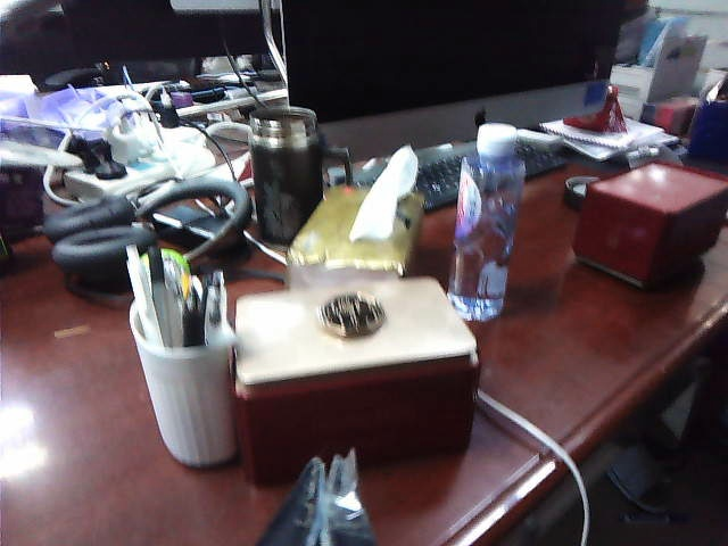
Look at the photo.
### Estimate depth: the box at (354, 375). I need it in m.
0.315 m

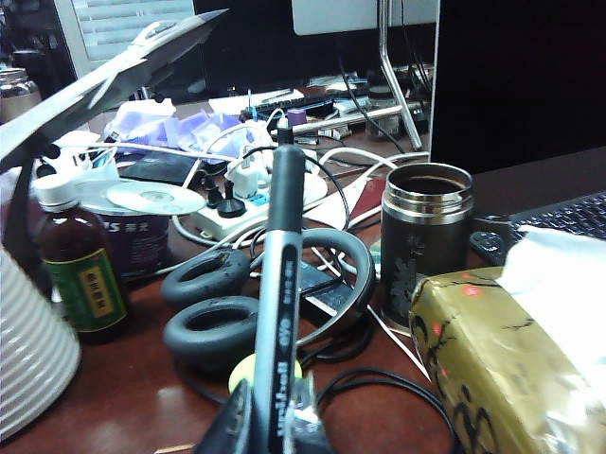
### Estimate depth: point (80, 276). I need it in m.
0.411 m

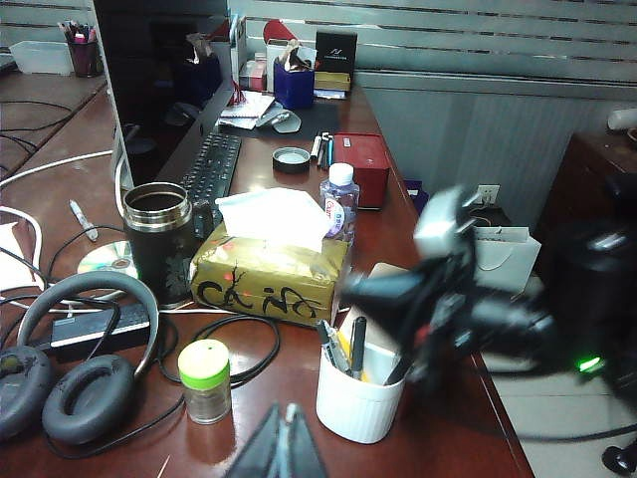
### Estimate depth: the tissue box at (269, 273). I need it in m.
0.569 m

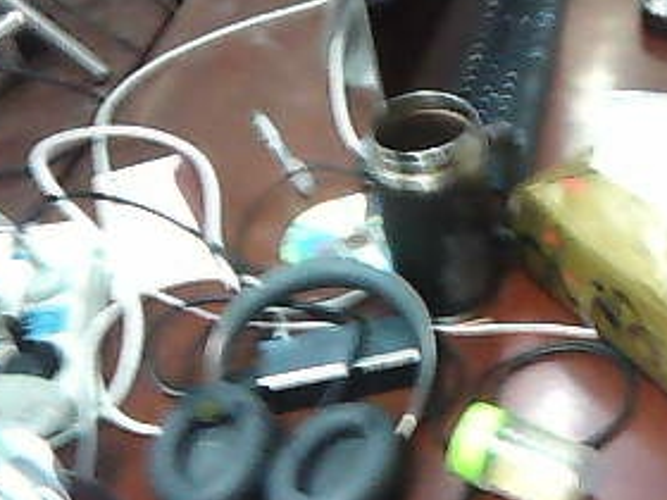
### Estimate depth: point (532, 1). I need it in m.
1.132 m

